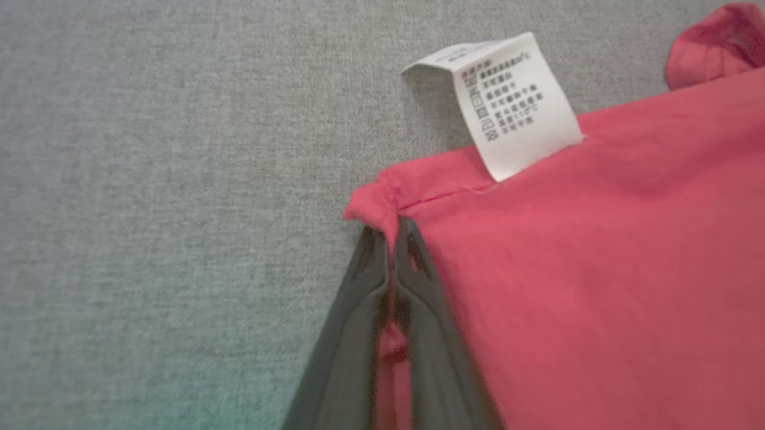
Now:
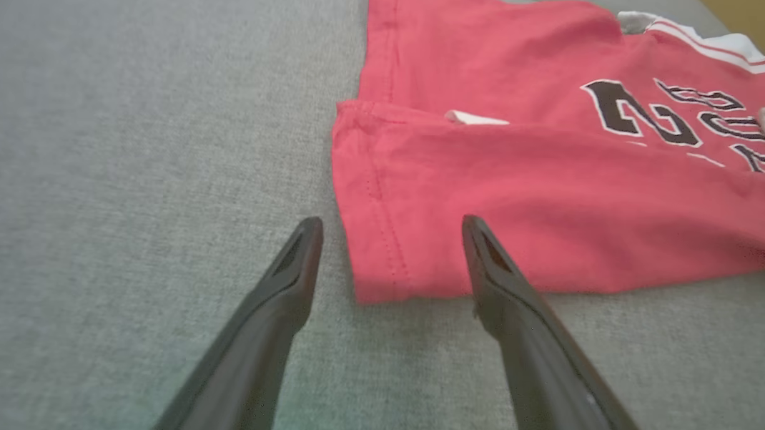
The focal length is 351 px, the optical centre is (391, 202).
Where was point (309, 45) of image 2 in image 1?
[307, 109]
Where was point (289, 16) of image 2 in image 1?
[255, 38]
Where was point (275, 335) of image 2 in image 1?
on the gripper
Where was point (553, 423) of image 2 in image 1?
on the gripper
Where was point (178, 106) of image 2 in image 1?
[120, 344]
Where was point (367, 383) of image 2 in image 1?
out of view
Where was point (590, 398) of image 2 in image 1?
on the gripper
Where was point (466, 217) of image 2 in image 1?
moved
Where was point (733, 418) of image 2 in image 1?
out of view
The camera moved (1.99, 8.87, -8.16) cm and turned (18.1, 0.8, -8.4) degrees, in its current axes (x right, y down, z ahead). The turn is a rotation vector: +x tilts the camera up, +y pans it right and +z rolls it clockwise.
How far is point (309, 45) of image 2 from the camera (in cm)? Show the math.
Match in image 1: (307, 109)
Lens distortion: small
Without the rotation = (307, 109) rotated by (-18.1, -0.8, 8.4) degrees = (311, 210)
Shift in y = 210 - 45 = 165 px
Pixels from centre = 210 - 202 = 8 px
Depth = (focal length * move down - pixels from centre * move ahead) / shift = (351 * 8.87 - 8 * (-8.16)) / 165 = (3113.37 - (-65.28)) / 165 = 3178.65 / 165 = 19.3 cm
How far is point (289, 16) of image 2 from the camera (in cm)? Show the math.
Match in image 1: (255, 38)
Lens distortion: small
Without the rotation = (255, 38) rotated by (-18.1, -0.8, 8.4) degrees = (278, 142)
Shift in y = 142 - 16 = 126 px
Pixels from centre = 142 - 202 = -60 px
Depth = (focal length * move down - pixels from centre * move ahead) / shift = (351 * 8.87 - (-60) * (-8.16)) / 126 = (3113.37 - 489.6) / 126 = 2623.77 / 126 = 20.8 cm
